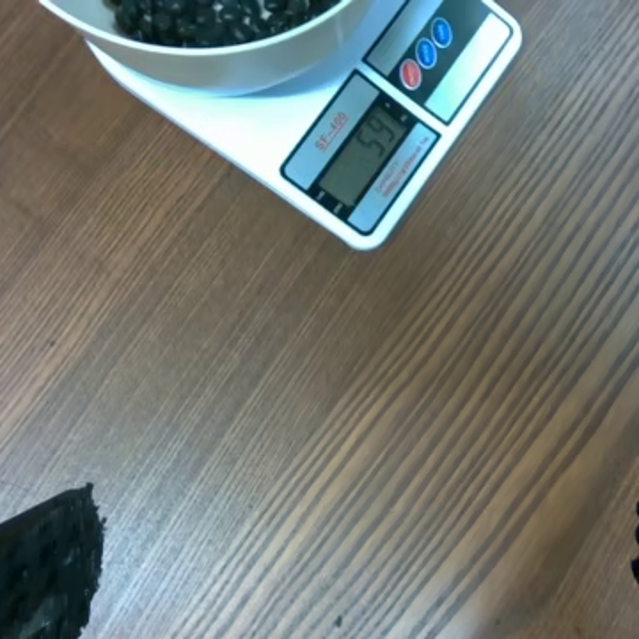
Along the gripper's pointing direction, how far is the fingertip plane from the bowl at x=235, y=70? Reply in plain English. 16.7 centimetres forward.
Estimate the sideways and vertical offset of the scale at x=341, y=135 from the gripper's line of sight. Reply in plain English. 2.0 centimetres to the left and 2.9 centimetres up should do it.
If I'm looking through this camera, how far away is the scale? Reply in plain English. Around 28.6 centimetres.
Compute the x-y correction (end-effector frame, no approach) needed to point the gripper at the bowl. Reply in plain English. You'd go 5.6 centimetres to the left and 6.2 centimetres up.
